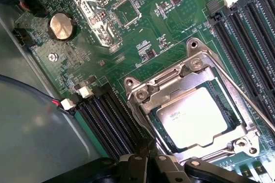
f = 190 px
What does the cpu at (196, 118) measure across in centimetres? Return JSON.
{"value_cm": 4.3}
